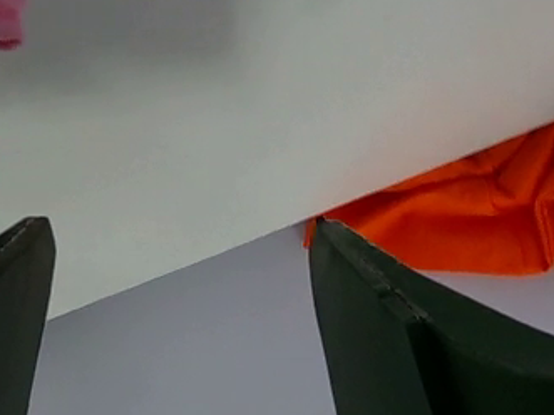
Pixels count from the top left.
What depth does the camera see pixel (394, 323) at (centimetres)?
approximately 9.2cm
hey which is further back, pixel (141, 215) or pixel (469, 246)
pixel (469, 246)
whether pixel (335, 228) is farther from the viewer than pixel (51, 405)
no
how far apart pixel (300, 310) and pixel (141, 215)
[centimetres]
approximately 21.0cm
how far is pixel (394, 323) from pixel (51, 405) in real life
[centimetres]
approximately 45.3cm
